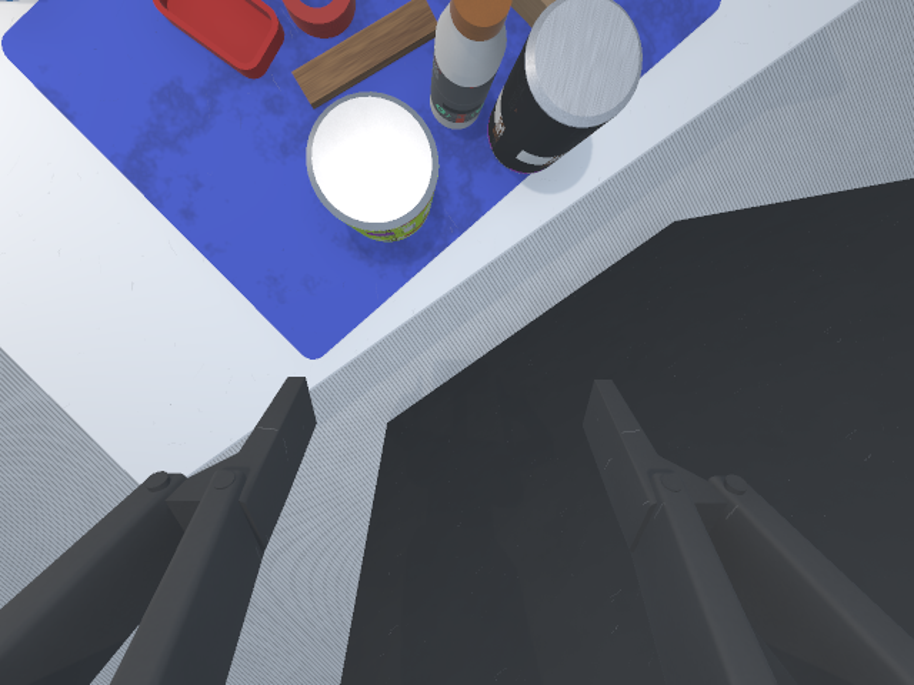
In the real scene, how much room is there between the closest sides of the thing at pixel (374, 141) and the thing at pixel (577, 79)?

~2in

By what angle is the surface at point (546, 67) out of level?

~0°

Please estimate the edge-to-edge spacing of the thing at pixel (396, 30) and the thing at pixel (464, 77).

~1in

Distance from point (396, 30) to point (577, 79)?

~7in

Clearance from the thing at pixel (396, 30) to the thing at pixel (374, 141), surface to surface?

~2in

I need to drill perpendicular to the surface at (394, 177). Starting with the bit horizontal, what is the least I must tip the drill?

~90°

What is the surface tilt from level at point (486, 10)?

~0°

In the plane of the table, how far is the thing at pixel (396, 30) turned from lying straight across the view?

~30°

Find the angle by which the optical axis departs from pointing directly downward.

~12°

